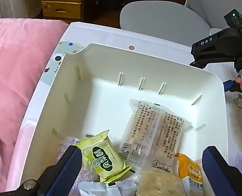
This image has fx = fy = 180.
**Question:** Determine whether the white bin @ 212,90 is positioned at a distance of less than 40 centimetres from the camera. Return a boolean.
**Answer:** true

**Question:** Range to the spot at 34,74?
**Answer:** about 47.2 centimetres

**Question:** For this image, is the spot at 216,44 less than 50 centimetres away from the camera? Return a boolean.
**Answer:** true

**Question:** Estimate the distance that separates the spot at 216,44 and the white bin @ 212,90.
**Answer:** about 8.5 centimetres

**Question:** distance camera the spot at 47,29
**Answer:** about 54.3 centimetres

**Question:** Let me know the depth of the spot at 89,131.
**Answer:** about 28.3 centimetres

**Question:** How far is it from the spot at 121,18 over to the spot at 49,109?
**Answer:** about 64.9 centimetres

